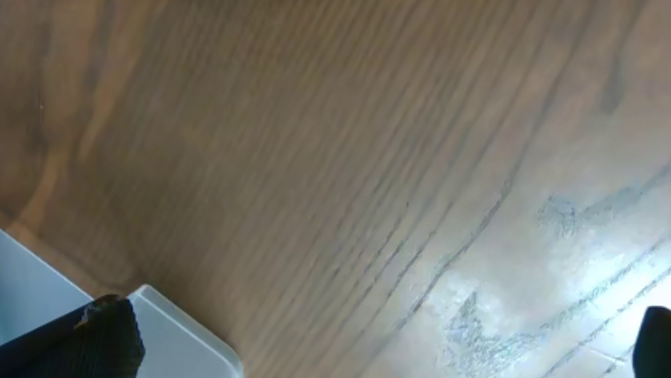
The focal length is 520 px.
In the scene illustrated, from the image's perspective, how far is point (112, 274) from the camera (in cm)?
25.8

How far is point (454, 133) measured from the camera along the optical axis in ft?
0.706

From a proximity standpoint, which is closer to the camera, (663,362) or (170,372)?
(663,362)

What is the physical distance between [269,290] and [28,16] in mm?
158

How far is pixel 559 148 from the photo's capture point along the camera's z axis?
0.691 ft

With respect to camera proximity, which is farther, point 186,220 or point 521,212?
point 186,220

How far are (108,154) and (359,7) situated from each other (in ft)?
0.424

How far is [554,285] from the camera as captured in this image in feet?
0.751

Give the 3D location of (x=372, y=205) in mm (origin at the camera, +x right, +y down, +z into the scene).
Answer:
(17, 7, 230)

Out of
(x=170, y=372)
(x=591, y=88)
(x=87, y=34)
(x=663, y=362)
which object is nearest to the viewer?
(x=663, y=362)

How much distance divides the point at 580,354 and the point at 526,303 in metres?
0.037

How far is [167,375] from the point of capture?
266mm

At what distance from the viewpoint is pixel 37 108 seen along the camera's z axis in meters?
0.237

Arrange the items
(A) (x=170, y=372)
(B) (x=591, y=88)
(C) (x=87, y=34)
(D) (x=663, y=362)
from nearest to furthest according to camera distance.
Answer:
(D) (x=663, y=362)
(B) (x=591, y=88)
(C) (x=87, y=34)
(A) (x=170, y=372)

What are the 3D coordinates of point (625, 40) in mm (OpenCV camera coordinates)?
(116, -59, 194)

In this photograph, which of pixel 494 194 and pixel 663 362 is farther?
pixel 494 194

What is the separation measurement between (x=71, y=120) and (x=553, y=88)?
8.19 inches

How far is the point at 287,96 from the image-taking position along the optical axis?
8.67 inches

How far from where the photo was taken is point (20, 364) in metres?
0.073

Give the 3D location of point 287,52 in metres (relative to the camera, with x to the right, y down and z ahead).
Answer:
(-0.019, -0.057, 0.215)

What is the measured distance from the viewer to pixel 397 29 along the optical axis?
0.206 meters

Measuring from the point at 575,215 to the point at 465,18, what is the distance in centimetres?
9.7

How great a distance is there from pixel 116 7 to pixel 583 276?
0.233m
